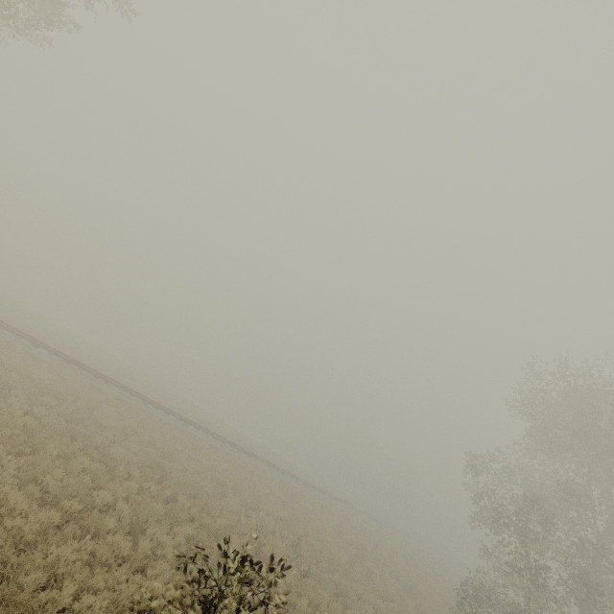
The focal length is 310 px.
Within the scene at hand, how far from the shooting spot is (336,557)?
17.9 metres

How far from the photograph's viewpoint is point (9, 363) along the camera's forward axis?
1570 cm

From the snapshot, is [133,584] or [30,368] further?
[30,368]

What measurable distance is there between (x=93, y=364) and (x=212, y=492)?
2225 cm

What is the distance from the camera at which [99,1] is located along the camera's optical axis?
11.5 metres

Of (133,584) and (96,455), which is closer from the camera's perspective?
(133,584)

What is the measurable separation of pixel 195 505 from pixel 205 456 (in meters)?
9.27

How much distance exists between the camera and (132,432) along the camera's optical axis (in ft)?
55.8

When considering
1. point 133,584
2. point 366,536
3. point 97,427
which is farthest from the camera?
point 366,536

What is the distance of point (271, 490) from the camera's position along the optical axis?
23438mm

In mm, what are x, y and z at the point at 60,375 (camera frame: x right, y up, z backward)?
(-15893, -4430, -19828)

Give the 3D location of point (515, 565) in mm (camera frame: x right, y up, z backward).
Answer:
(10806, -13389, -15898)

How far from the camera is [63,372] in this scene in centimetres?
2022

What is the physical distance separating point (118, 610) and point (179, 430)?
67.5 ft

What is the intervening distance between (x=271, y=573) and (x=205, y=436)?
1032 inches

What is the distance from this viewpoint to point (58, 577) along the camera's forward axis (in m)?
6.01

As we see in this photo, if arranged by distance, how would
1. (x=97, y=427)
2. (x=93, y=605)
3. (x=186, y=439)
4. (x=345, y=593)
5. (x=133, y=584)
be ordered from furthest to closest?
1. (x=186, y=439)
2. (x=97, y=427)
3. (x=345, y=593)
4. (x=133, y=584)
5. (x=93, y=605)

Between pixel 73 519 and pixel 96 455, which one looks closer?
pixel 73 519
